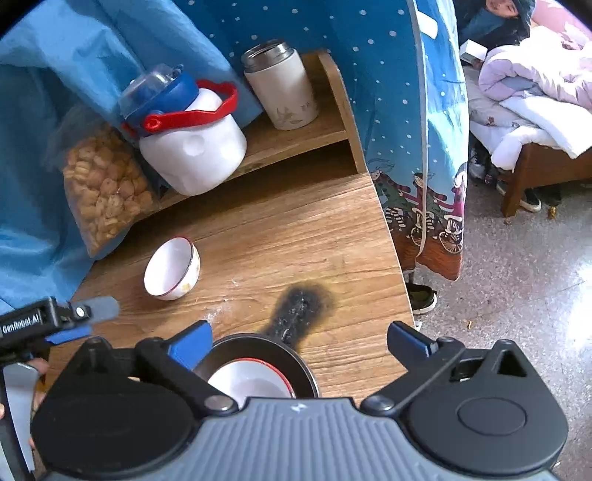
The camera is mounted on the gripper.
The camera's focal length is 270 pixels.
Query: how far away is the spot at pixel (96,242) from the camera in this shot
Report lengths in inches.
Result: I'd estimate 13.0 inches.
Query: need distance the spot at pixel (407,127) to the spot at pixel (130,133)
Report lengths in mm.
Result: The distance is about 368 millimeters.
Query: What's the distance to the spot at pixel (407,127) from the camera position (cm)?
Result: The spot at pixel (407,127) sits about 34.4 centimeters away.
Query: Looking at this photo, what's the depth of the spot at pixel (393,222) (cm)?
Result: It's 61.2 centimeters away.
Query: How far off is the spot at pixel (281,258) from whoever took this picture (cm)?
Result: Around 30.4 centimeters.
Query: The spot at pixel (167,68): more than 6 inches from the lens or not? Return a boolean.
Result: true
